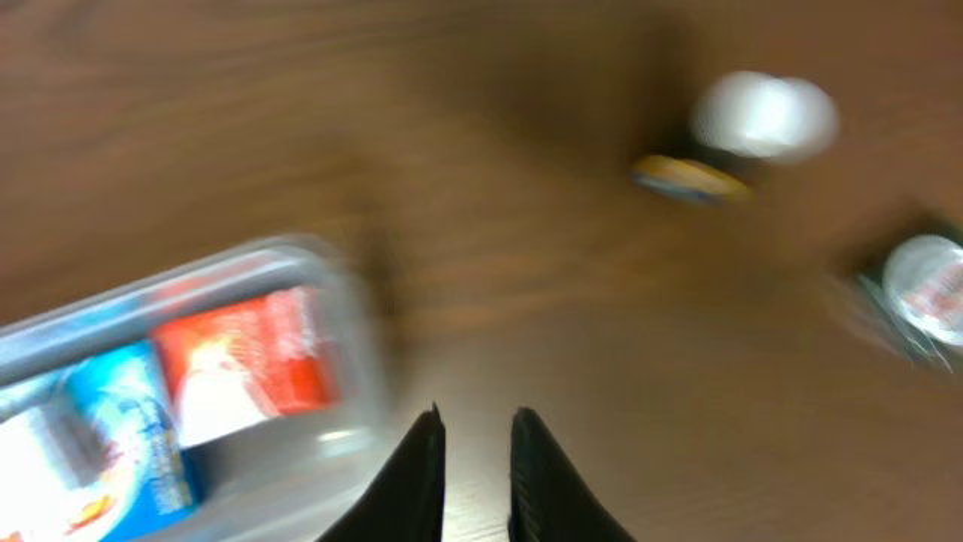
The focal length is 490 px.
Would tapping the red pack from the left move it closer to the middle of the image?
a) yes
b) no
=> a
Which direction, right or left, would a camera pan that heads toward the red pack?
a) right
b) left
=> b
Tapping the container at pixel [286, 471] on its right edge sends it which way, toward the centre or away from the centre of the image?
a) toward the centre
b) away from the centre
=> b
